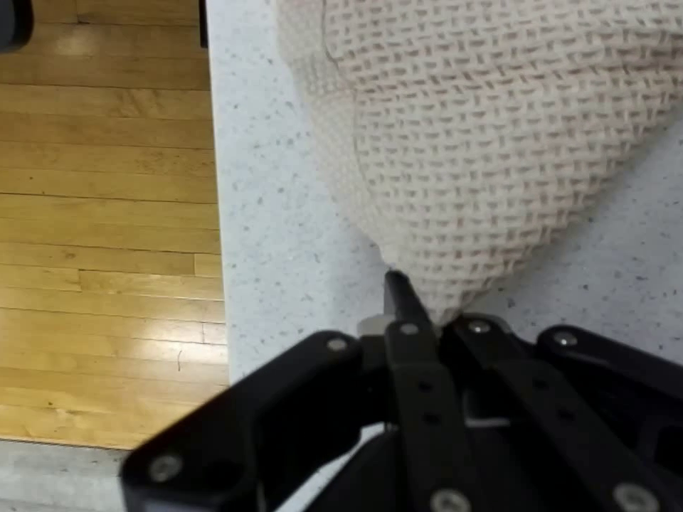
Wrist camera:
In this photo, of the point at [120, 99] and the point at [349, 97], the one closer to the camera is the point at [349, 97].
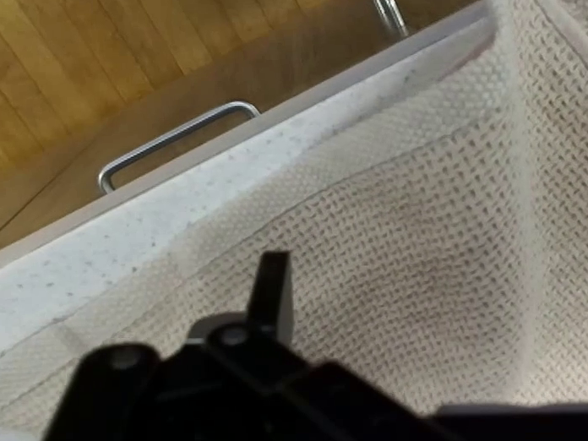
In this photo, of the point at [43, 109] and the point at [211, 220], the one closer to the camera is the point at [211, 220].
